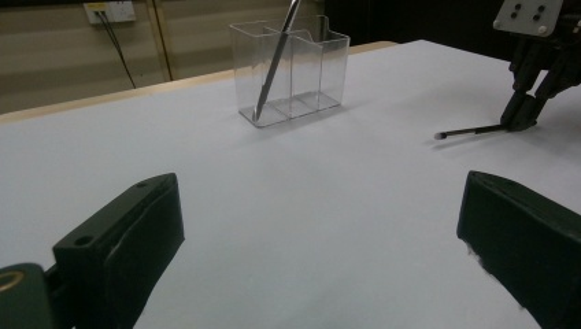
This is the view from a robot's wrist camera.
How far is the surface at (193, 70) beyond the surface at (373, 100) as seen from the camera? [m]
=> 1.103 m.
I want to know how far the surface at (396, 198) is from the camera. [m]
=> 0.248 m.
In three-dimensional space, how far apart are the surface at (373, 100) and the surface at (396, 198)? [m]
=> 0.199 m.
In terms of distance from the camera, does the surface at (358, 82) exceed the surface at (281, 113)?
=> Yes.
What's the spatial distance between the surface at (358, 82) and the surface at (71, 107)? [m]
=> 0.427 m.
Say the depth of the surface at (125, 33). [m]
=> 1.238 m.
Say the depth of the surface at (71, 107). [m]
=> 0.429 m.
